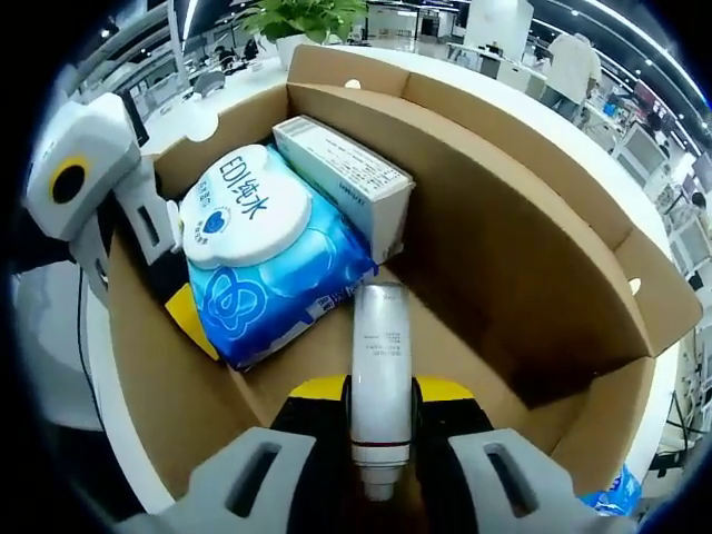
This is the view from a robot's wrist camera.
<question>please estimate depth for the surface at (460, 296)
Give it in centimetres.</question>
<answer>13.6</answer>
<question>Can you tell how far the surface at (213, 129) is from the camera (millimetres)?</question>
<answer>119</answer>
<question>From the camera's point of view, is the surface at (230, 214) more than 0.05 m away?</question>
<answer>Yes</answer>
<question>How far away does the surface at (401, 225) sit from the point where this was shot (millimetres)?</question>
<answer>131</answer>
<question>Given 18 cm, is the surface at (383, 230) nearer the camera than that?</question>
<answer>Yes</answer>
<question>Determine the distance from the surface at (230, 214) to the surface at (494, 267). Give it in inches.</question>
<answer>5.3</answer>
